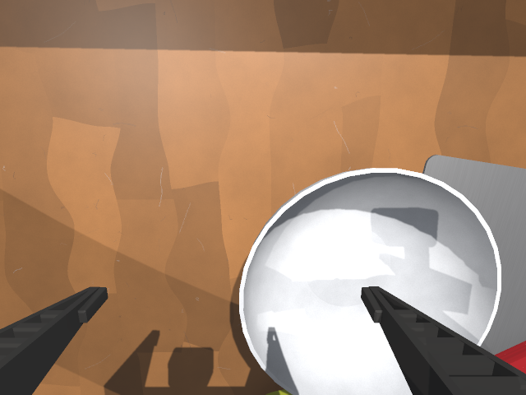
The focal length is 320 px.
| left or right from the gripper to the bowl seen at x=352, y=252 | right |
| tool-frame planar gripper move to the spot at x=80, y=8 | 127 millimeters to the left, 134 millimeters up |
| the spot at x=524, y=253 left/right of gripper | right |
